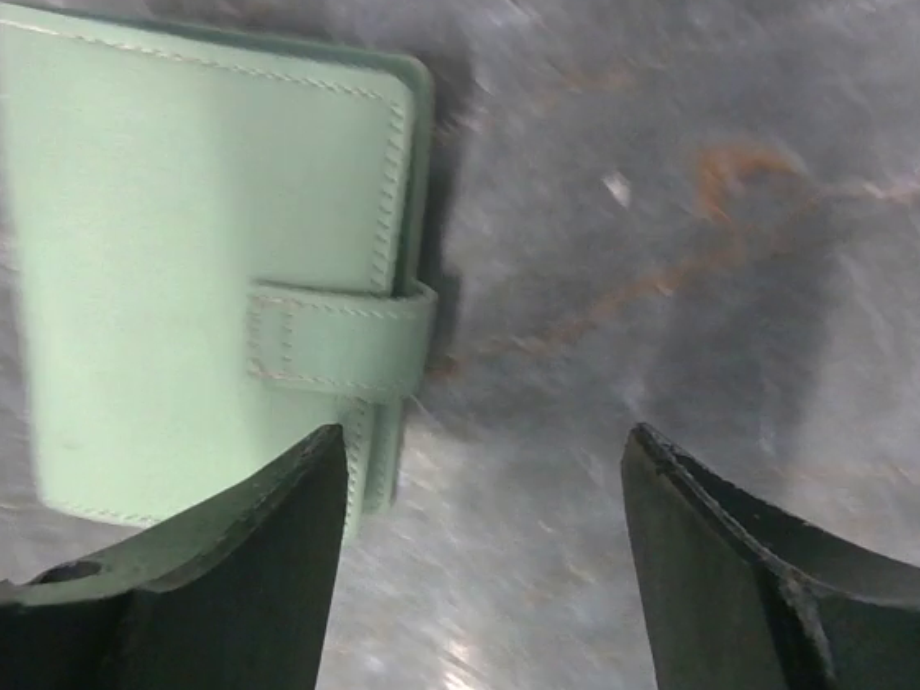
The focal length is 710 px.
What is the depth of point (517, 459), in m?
0.160
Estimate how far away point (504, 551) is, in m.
0.169
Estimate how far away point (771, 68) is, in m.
0.125
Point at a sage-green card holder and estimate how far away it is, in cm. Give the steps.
Location: (217, 149)
Edge pixels: (18, 264), (413, 270)
Size in the image = sqrt((413 - 18)^2 + (270 - 264)^2) = 395 px
Physical size ≈ 8.1 cm
Depth = focal length * physical size / size in the image = 710 * 8.1 / 395 = 14.6 cm
